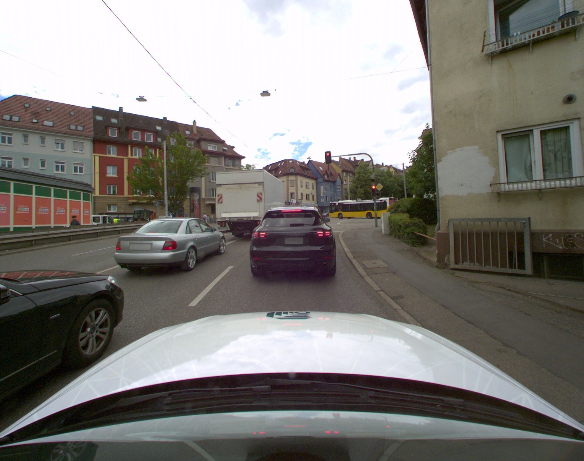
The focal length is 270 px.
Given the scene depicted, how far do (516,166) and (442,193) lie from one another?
4.83ft

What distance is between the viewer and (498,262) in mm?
5755

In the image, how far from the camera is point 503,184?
5.72 m

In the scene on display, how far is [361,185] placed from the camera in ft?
208

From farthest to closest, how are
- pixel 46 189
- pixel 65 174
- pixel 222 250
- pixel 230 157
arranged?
pixel 230 157, pixel 65 174, pixel 46 189, pixel 222 250

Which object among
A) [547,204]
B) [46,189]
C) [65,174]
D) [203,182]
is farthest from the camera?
[203,182]

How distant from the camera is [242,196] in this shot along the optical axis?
13319 millimetres

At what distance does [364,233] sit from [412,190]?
16.8 ft

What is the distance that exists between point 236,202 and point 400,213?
7909 mm

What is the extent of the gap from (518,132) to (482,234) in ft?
7.40

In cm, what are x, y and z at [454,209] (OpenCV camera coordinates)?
(374, -49, 627)

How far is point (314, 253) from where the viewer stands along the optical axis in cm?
568

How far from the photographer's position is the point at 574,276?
5354 mm

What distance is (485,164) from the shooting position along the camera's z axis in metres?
5.89

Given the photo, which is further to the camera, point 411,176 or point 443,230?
point 411,176

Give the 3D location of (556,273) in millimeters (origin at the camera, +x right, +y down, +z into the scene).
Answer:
(5179, 818, 5506)

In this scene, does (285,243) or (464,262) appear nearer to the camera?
(285,243)

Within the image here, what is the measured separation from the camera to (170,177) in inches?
1170

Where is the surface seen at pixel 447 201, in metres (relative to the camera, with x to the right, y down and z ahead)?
(3.61, -0.69, 6.35)

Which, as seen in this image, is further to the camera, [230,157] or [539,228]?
[230,157]

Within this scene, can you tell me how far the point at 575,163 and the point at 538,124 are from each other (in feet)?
3.22

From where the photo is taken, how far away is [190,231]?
23.9 feet

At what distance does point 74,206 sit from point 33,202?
2.88 m
